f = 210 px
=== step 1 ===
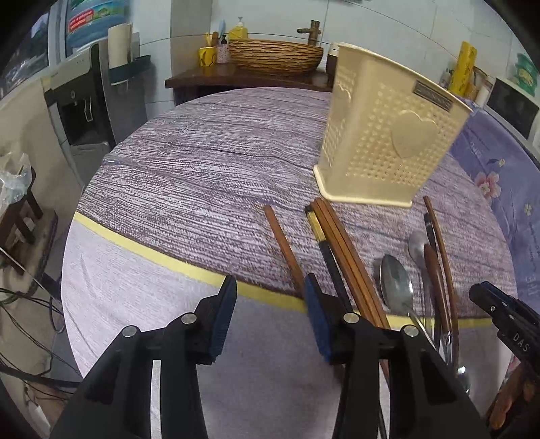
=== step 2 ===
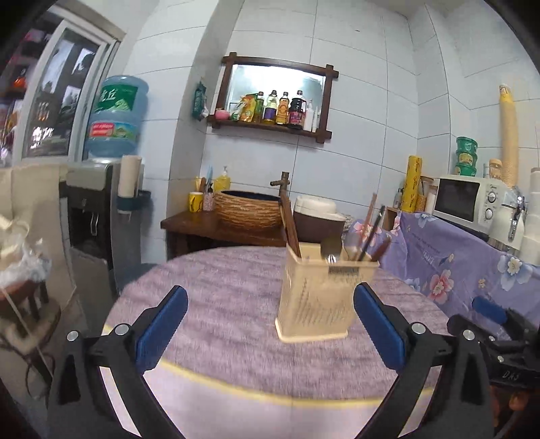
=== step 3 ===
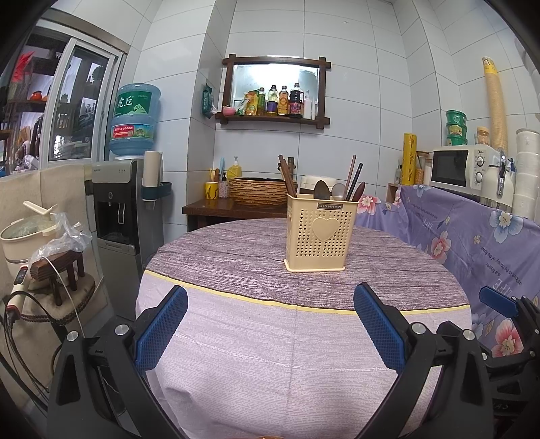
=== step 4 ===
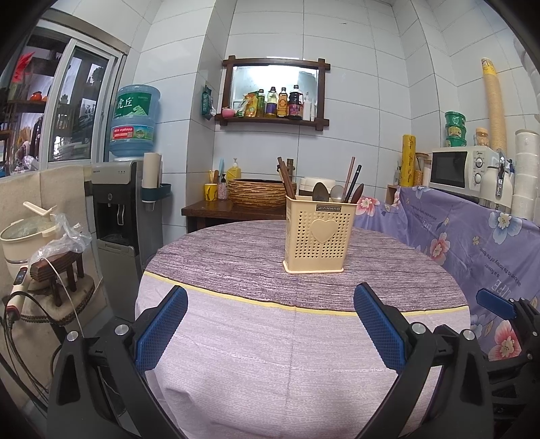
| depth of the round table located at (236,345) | 22.6 cm |
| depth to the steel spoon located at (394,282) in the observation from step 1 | 14.4 cm |
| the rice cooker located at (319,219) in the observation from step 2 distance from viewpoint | 80.7 cm |
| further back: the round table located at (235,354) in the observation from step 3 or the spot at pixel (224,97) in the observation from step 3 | The spot at pixel (224,97) in the observation from step 3 |
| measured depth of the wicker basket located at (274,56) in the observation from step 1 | 52.3 cm |
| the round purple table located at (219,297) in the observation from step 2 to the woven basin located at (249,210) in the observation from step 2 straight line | 51.7 cm |
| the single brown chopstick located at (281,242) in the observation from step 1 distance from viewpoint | 17.5 cm |
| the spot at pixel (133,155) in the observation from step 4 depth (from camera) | 84.1 cm |
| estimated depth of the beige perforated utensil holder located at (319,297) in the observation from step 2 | 28.8 cm |
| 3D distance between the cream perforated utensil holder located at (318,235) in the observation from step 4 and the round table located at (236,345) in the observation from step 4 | 25.9 cm |
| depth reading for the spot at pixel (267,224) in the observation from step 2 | 92.8 cm |
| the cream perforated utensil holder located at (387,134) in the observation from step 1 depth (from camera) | 14.6 cm |
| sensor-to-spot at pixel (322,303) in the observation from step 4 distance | 32.4 cm |
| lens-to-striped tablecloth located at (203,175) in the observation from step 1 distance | 21.9 cm |
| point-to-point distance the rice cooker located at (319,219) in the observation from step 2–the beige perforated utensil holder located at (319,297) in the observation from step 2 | 54.9 cm |
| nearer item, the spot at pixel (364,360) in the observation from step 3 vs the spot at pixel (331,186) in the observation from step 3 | The spot at pixel (364,360) in the observation from step 3 |
